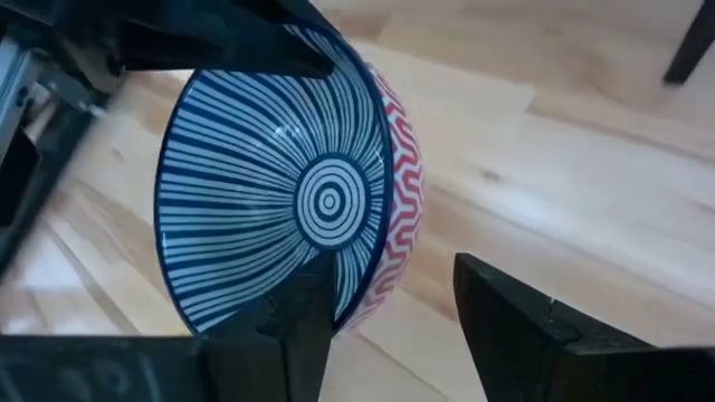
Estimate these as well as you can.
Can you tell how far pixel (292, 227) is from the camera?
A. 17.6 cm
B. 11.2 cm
A
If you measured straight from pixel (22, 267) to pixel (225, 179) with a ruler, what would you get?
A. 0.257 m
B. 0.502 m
B
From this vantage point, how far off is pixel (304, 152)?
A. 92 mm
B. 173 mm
B
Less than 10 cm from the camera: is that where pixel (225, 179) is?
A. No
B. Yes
A
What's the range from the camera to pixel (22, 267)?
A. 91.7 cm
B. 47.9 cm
B
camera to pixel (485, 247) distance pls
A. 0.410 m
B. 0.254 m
B
